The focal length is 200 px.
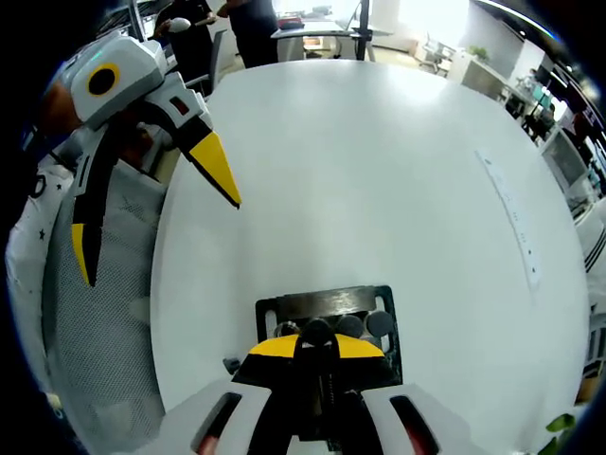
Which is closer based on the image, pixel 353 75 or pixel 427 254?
pixel 427 254

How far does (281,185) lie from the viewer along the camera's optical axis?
0.816ft

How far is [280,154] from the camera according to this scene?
0.889ft

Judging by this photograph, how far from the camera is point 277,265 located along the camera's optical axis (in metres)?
0.21

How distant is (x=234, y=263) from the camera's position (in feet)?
0.69

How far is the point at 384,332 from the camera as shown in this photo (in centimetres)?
12.4

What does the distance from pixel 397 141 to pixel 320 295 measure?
276mm

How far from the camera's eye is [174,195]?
0.25 m

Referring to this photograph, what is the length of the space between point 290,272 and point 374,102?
0.37m

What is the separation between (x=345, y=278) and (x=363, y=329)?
0.08 metres

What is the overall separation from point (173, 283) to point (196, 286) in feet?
0.12

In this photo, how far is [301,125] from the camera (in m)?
0.30

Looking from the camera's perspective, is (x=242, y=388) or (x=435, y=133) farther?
(x=435, y=133)

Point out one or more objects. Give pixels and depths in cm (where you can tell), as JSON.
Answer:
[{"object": "loose stopper", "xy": [229, 364], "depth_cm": 16.0}, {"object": "vise", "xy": [285, 307], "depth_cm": 15.1}, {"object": "dark round held stopper", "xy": [317, 332]}]

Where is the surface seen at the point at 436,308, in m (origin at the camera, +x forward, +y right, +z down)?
(0.186, 0.138, 0.076)

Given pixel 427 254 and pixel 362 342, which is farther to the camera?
pixel 427 254

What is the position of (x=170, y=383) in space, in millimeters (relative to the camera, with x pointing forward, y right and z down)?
(153, -176, 177)

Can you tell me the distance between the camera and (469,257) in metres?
0.21
